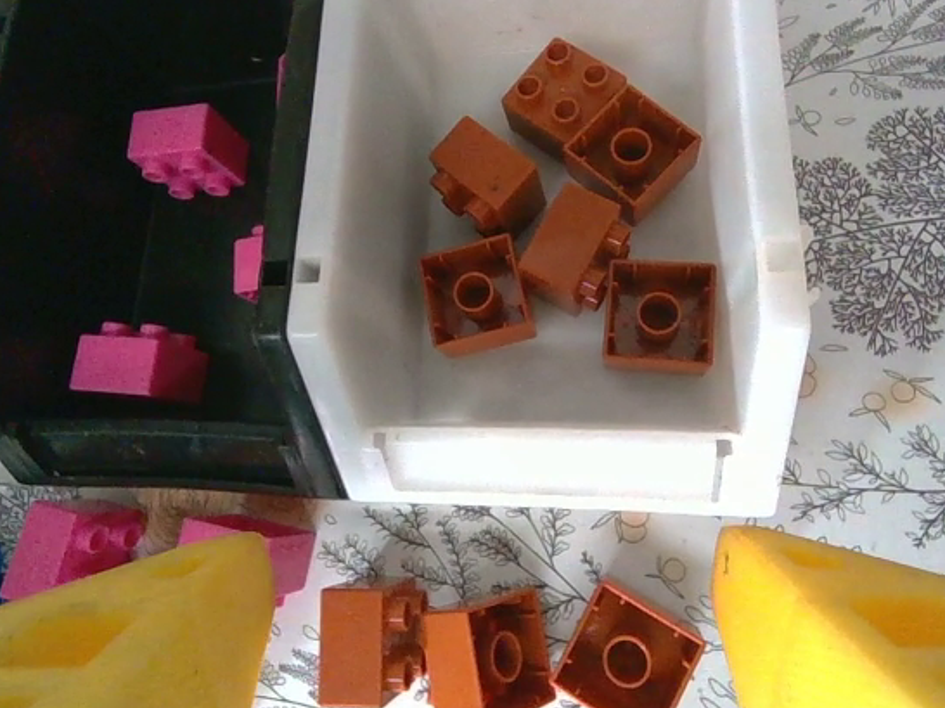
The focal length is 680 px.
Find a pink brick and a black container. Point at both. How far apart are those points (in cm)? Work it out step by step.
Pink brick: at (186, 148), depth ≈ 24.5 cm
Black container: at (173, 12), depth ≈ 24.4 cm
Difference across the image ≈ 4.9 cm
Depth difference = 24.5 - 24.4 = 0.1 cm
Straight-line distance = √(difference across the image² + depth difference²) = √(4.9² + 0.1²) = 4.9 cm
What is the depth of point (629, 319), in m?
0.213
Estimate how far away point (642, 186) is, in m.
0.223
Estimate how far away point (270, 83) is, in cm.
28.4
